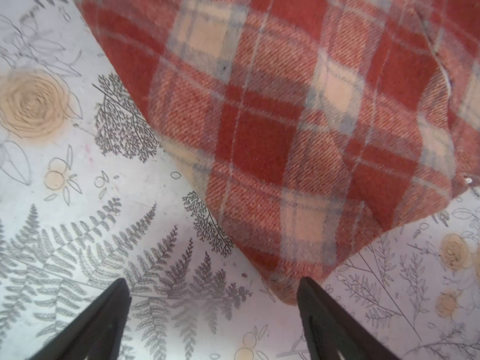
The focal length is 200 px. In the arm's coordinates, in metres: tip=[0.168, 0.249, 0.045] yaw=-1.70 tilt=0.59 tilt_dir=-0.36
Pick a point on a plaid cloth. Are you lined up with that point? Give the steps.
Plaid cloth: pixel (324, 113)
Where the gripper would land: (203, 265)
Error right in the picture ≈ 0.069 m
Error up in the picture ≈ 0.088 m
Picture right, in the arm's axes = (cos(yaw), sin(yaw)) = (cos(-1.70), sin(-1.70)) = (-0.129, -0.992)
Picture up, in the arm's axes = (-sin(yaw), cos(yaw)) = (0.992, -0.129)
Move = error right * picture right + error up * picture up = 0.069 * (-0.129, -0.992) + 0.088 * (0.992, -0.129) = (0.078, -0.080) m
Goal = tip + move = (0.168, 0.249) + (0.078, -0.080) = (0.246, 0.169) m
Length of the move = sqrt(0.078^2 + (-0.080)^2) = 0.112 m
Lined up (within 0.02 m)? 0.112 >= 0.02, so no
